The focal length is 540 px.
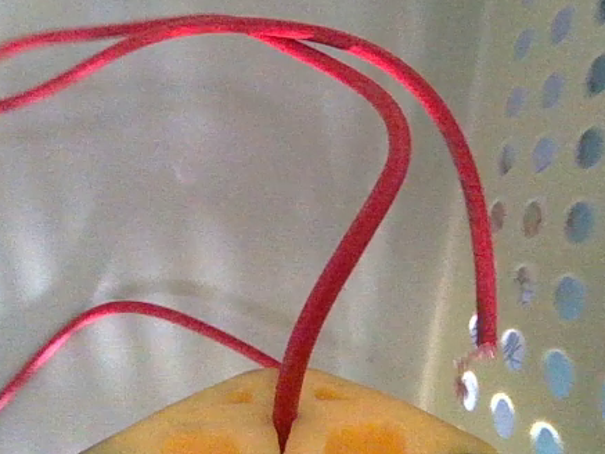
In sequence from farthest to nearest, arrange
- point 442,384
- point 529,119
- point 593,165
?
point 442,384
point 529,119
point 593,165

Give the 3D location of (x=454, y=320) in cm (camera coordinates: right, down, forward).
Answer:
(4.1, 2.5, 14.9)

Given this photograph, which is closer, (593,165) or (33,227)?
(593,165)

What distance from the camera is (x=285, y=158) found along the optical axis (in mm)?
150

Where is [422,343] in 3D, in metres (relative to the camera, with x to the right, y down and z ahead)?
(0.034, 0.033, 0.156)

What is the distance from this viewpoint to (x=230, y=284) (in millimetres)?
150

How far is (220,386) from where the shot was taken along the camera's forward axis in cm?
8.4

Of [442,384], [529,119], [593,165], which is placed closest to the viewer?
[593,165]

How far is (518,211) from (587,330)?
0.04m

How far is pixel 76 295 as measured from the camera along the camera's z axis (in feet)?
0.48

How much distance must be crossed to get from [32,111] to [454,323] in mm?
128

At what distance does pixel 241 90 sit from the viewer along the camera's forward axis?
0.15 meters

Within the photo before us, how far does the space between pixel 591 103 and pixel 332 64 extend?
2.50 inches

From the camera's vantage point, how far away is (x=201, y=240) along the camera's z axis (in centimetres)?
14.9

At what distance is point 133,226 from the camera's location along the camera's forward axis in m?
0.15

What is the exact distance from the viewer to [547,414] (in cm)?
10.9

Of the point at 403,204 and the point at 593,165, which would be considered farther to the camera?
the point at 403,204

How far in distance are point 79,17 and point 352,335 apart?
116 mm

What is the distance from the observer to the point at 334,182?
15.2cm

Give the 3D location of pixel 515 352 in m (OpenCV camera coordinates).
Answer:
(0.046, 0.027, 0.122)

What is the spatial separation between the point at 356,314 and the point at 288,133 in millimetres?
54
